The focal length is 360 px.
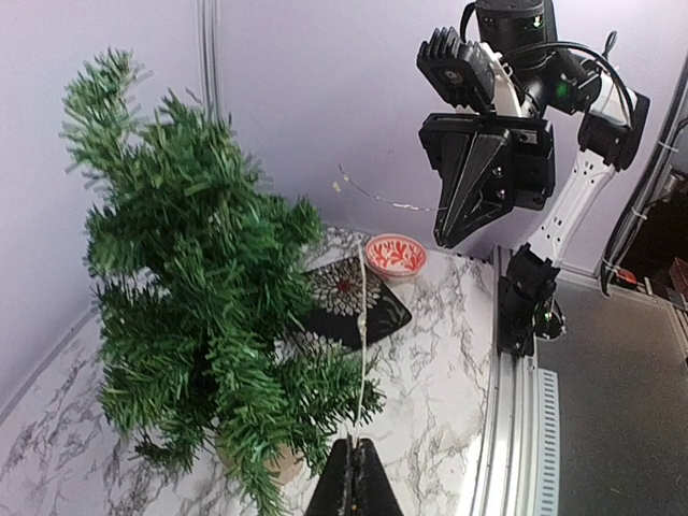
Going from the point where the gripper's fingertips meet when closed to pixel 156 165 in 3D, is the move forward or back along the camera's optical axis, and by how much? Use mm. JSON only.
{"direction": "forward", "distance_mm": 58}

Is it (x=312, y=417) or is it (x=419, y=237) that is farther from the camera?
(x=419, y=237)

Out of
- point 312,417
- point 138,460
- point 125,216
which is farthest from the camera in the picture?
point 138,460

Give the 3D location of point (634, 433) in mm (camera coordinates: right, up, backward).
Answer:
(479, -284, -436)

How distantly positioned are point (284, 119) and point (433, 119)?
2.060 ft

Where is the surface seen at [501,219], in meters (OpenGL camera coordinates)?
(0.345, 0.103, -0.777)

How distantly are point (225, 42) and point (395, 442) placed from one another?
2.875 ft

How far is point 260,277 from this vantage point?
0.22 metres

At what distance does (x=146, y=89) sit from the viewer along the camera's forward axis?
59.8cm

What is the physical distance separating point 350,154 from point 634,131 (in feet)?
1.90

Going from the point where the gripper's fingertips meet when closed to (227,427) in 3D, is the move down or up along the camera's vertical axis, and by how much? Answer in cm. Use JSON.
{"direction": "down", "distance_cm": 4.5}

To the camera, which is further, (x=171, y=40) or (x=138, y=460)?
(x=171, y=40)

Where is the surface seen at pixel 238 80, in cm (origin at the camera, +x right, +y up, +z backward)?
(-26.7, 43.9, -75.8)

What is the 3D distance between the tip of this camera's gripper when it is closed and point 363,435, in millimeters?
403

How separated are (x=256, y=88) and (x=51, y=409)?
0.78 meters

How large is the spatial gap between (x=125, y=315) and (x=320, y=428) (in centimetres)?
17.8

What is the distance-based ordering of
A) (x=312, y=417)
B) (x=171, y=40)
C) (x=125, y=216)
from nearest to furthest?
(x=125, y=216), (x=312, y=417), (x=171, y=40)

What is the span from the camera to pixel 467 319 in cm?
62.8

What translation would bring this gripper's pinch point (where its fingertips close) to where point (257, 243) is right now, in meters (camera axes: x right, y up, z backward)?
(-0.054, 0.065, -0.110)

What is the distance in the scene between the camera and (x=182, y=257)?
0.17 meters

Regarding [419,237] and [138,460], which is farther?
[419,237]

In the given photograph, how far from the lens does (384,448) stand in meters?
0.44

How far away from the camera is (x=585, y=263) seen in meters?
0.75

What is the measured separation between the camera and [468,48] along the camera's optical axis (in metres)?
0.17

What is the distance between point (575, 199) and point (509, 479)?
42.6 centimetres

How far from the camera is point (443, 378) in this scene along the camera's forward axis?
0.53 m

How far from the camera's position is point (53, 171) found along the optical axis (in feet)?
1.48
